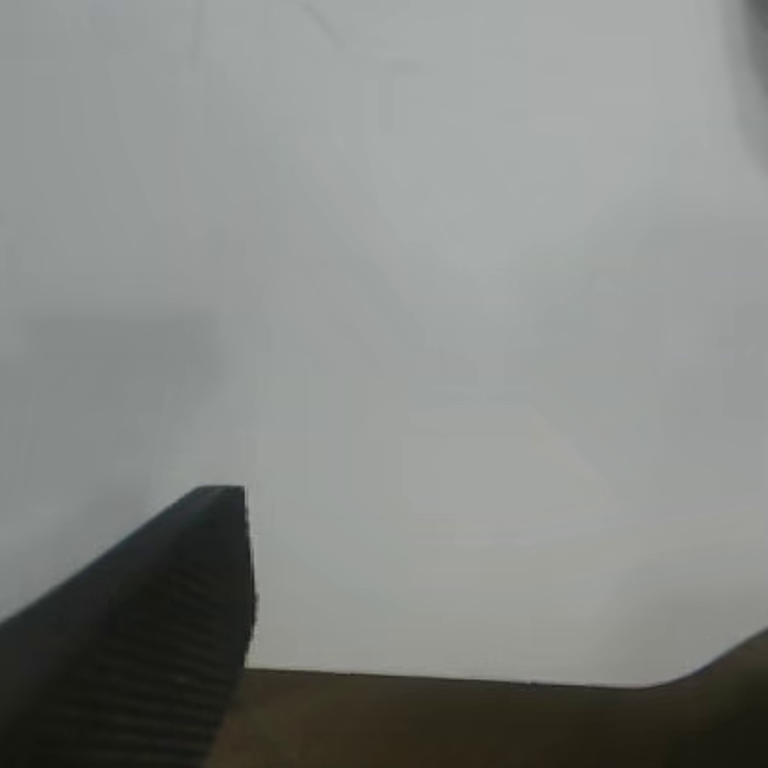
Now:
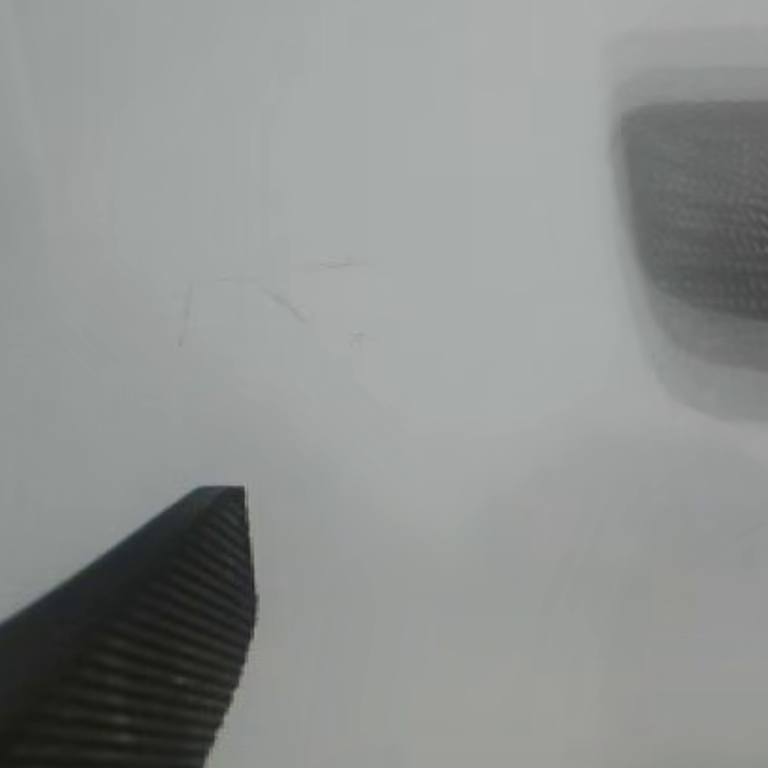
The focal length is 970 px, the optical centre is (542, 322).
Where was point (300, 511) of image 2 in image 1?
[328, 274]
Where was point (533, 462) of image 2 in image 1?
[595, 237]
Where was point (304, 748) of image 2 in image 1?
[331, 532]
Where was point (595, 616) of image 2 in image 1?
[650, 419]
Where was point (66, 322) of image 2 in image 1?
[52, 17]
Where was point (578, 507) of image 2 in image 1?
[642, 294]
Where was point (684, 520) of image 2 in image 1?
[760, 319]
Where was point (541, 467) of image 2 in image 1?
[603, 244]
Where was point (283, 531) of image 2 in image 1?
[309, 296]
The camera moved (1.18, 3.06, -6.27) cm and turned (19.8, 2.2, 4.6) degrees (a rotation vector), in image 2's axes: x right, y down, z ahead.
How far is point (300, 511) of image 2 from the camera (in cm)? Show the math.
In image 1: (328, 274)
Lens distortion: small
Corrected for the turn = (328, 274) rotated by (-19.8, -2.2, -4.6) degrees = (288, 639)
Parallax in y = 639 - 511 = 128 px
Pixels from centre = 639 - 322 = 317 px
Depth = (focal length · move down - pixels from centre · move ahead) / parallax = (970 · 3.06 - 317 · (-6.27)) / 128 = (2968.2 - (-1987.59)) / 128 = 4955.79 / 128 = 38.7 cm
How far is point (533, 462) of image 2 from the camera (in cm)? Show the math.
In image 1: (595, 237)
Lens distortion: small
Corrected for the turn = (595, 237) rotated by (-19.8, -2.2, -4.6) degrees = (565, 575)
Parallax in y = 575 - 462 = 113 px
Pixels from centre = 575 - 322 = 253 px
Depth = (focal length · move down - pixels from centre · move ahead) / parallax = (970 · 3.06 - 253 · (-6.27)) / 113 = (2968.2 - (-1586.31)) / 113 = 4554.51 / 113 = 40.3 cm
